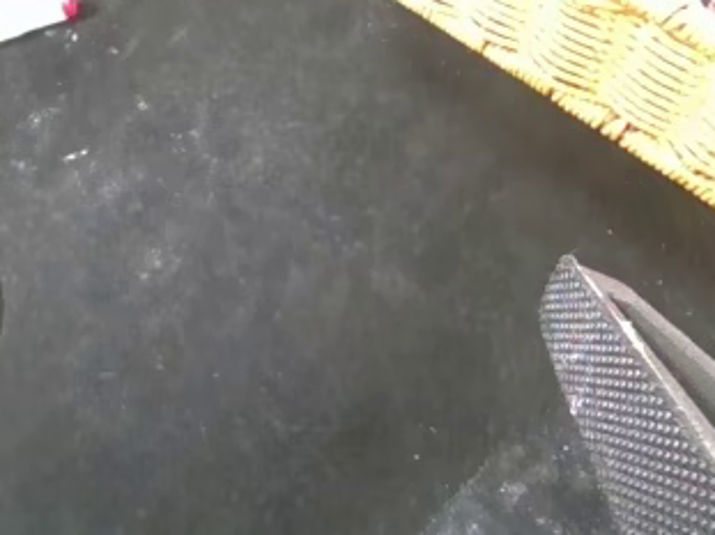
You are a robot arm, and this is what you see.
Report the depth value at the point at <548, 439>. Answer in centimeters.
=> 24.9 centimetres
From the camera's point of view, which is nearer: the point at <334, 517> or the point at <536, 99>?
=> the point at <334, 517>
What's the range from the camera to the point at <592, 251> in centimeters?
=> 27.5 centimetres
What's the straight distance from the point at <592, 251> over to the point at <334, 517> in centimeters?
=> 12.6 centimetres
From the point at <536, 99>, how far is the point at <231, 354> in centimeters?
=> 15.0 centimetres
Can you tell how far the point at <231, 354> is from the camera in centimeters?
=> 26.8 centimetres
